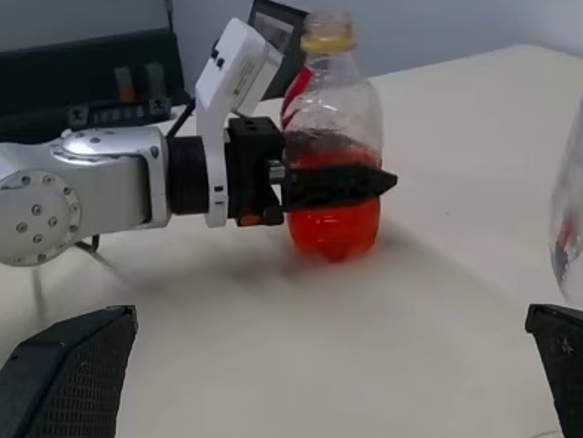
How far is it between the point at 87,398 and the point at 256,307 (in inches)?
12.23

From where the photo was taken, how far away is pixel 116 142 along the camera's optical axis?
363 millimetres

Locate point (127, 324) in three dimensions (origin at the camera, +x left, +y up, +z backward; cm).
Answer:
(2.7, -1.7, -9.5)

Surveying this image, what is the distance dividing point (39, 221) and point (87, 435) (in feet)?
0.917

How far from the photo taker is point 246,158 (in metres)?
0.379

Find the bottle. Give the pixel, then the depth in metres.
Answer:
(330, 133), 0.393 metres

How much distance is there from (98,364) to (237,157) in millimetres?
302

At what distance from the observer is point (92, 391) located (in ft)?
0.258

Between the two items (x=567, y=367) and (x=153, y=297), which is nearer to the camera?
(x=567, y=367)

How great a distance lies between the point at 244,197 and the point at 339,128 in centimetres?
7.8

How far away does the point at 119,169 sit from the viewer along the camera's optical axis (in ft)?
1.169

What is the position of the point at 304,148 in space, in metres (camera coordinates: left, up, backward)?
(-0.009, 0.046, -0.397)

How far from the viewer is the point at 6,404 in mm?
63

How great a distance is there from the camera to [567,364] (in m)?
0.091

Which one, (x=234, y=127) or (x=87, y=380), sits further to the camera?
(x=234, y=127)

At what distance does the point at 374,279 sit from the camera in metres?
0.402

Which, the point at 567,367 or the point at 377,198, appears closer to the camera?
the point at 567,367

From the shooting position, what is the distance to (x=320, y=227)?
416 mm
